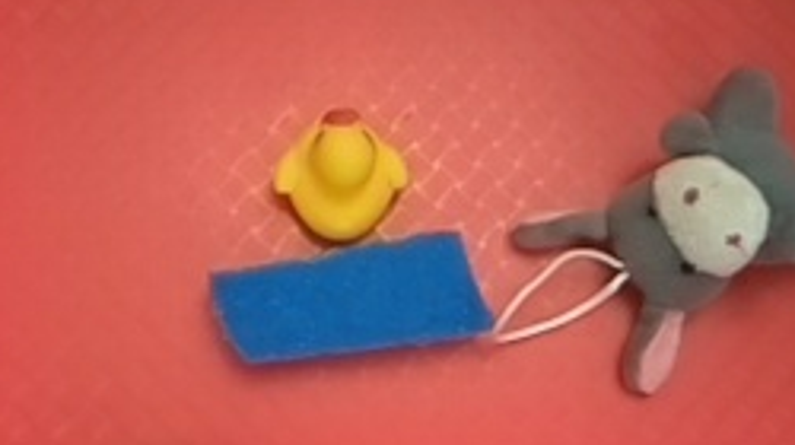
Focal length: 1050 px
Work out how far the gray animal at (707, 224) is from the yellow duck at (338, 179). Report lengths in centimeters. Roughly is fine. Use a full sentence.
Measured in 3D, the distance from the gray animal at (707, 224) to the yellow duck at (338, 179) is 10 centimeters.
Give me the width of the yellow duck at (338, 179), please. Report lengths in centimeters. Roughly is fine. Use a full sentence.
The real width of the yellow duck at (338, 179) is roughly 3 centimeters.
Could you estimate how far the gray animal at (707, 224) is from the camera in centimeters? Roughly is fine. Use a full sentence.
The gray animal at (707, 224) is at a depth of 27 centimeters.
